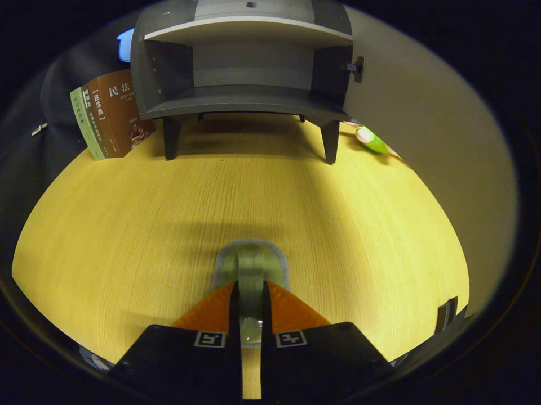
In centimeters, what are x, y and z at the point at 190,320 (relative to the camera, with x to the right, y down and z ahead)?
(-4.4, 7.8, 7.7)

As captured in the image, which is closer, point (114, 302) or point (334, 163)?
point (114, 302)

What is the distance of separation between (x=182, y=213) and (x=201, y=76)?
1.633ft

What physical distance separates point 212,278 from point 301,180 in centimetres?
21.0

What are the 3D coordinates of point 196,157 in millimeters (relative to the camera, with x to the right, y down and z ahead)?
(-136, -99, 320)

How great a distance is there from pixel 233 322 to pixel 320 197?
8.91 inches

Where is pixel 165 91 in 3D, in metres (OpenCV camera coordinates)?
(-0.207, -0.273, 0.271)

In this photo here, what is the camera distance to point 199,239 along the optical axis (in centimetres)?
20.8

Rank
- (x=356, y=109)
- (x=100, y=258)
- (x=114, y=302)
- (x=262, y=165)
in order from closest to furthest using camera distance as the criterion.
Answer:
(x=114, y=302), (x=100, y=258), (x=356, y=109), (x=262, y=165)

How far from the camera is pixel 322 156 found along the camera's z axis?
0.35m

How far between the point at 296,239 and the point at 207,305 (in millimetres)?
141

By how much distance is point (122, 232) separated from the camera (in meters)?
0.20

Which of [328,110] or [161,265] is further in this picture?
[328,110]

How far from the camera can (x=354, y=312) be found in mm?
156

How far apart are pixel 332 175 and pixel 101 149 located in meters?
0.55

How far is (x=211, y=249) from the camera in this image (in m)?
0.20

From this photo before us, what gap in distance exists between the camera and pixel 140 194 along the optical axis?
0.821 ft

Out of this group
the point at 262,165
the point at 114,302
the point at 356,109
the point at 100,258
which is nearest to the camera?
the point at 114,302

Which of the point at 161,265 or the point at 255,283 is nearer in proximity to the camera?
the point at 255,283

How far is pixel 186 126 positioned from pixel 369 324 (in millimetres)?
592

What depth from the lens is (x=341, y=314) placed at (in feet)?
0.51

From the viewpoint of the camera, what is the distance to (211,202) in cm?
24.9

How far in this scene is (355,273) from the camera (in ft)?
0.62
